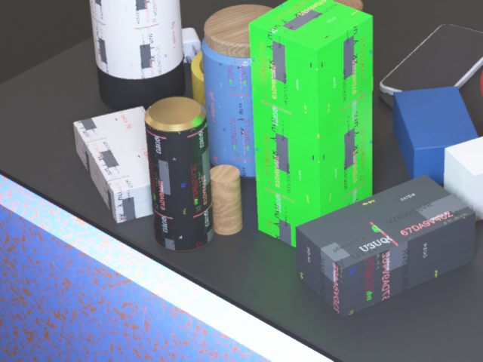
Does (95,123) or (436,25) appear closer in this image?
(95,123)

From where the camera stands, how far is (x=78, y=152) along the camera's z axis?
5.426 feet

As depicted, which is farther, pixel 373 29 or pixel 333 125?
pixel 373 29

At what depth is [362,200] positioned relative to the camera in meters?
1.479

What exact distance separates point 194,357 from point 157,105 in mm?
569

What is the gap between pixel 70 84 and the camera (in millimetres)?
1765

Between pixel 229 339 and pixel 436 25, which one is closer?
pixel 229 339

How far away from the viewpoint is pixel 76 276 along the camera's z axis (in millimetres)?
976

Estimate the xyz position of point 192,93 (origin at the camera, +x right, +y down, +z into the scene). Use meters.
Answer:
(-0.049, -0.088, 1.740)

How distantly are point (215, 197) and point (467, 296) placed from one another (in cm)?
24.0

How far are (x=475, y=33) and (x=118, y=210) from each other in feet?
1.548

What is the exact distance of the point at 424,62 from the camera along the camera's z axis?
1.755m

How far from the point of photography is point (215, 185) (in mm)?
1509

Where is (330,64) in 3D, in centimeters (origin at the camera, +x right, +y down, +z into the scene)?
(7.3, -9.5, 140.2)

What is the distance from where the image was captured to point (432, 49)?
177.7 cm

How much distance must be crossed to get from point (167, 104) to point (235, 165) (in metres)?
0.149

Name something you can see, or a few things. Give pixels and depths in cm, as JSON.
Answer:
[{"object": "box", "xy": [310, 111], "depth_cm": 141.9}, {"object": "cylinder", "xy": [226, 199], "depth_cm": 151.5}]

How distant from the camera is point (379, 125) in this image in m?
1.676
